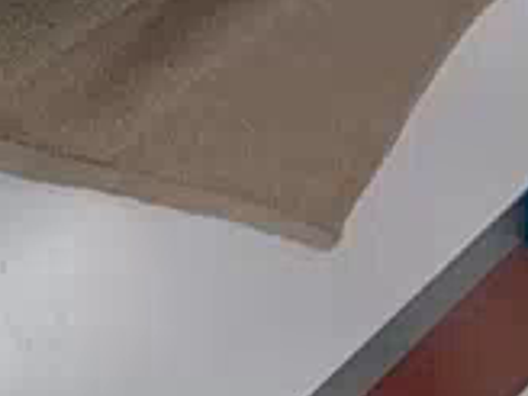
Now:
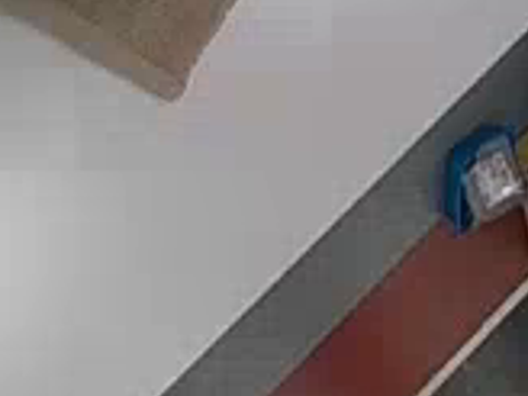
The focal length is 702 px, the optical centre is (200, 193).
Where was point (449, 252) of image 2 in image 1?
[527, 278]
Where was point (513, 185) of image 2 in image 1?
out of view
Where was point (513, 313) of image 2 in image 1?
out of view
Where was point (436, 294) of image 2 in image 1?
[512, 320]
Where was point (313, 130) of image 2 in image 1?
[457, 157]
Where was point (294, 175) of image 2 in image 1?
[435, 201]
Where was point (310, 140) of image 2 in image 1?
[453, 166]
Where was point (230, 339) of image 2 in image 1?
hidden
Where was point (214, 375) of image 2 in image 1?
out of view
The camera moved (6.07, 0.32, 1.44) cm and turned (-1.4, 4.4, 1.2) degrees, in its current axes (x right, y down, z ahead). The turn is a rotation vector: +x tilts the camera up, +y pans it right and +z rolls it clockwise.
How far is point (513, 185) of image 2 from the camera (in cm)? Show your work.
Same point in image 1: out of view, so can't triangulate
Estimated depth ≈ 208.8 cm
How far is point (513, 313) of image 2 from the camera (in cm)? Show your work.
Same point in image 1: out of view, so can't triangulate
Estimated depth ≈ 296.1 cm
